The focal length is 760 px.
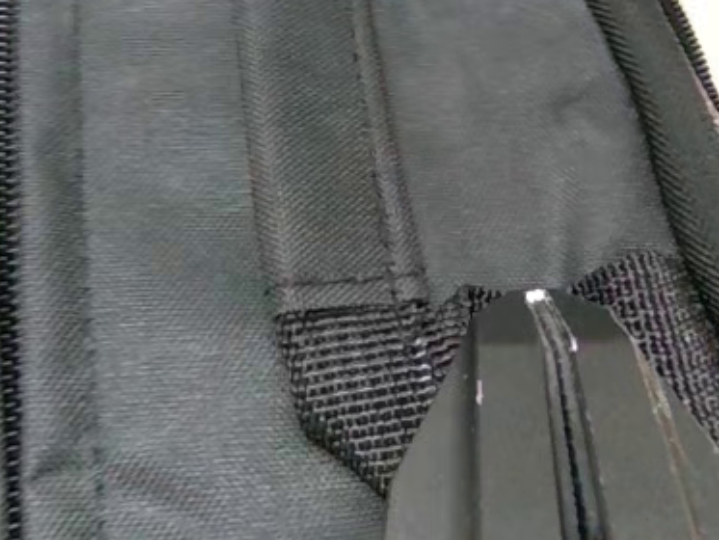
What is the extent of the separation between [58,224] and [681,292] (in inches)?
3.35

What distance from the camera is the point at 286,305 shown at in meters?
0.099

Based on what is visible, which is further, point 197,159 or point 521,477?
point 197,159

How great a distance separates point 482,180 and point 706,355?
0.040 metres

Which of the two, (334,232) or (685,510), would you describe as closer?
(685,510)

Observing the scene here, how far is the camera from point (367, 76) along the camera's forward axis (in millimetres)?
115

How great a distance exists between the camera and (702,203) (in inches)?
4.07

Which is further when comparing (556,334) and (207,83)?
(207,83)

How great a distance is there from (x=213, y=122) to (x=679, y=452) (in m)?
0.080

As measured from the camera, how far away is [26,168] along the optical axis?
0.113 m

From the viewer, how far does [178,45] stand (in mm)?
121

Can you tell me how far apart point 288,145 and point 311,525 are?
0.051 m

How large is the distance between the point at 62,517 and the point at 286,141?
0.054m

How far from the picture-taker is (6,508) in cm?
9.4

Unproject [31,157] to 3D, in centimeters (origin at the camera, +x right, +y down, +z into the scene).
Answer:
(-4.6, -1.6, 11.4)

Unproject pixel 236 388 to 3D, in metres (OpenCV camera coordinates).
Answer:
(-0.015, 0.014, 0.096)

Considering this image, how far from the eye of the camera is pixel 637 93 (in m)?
0.114

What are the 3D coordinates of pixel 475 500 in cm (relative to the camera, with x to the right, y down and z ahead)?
(1.0, 1.9, 6.3)

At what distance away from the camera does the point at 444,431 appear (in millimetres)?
70

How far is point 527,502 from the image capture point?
61 millimetres

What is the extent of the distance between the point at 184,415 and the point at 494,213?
0.162 ft
